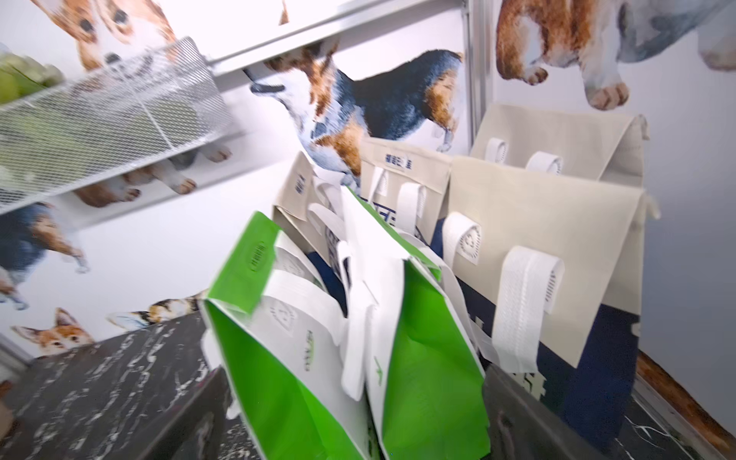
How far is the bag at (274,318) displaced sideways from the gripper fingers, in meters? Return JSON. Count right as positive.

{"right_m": -0.060}

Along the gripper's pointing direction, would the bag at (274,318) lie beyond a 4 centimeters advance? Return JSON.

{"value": true}

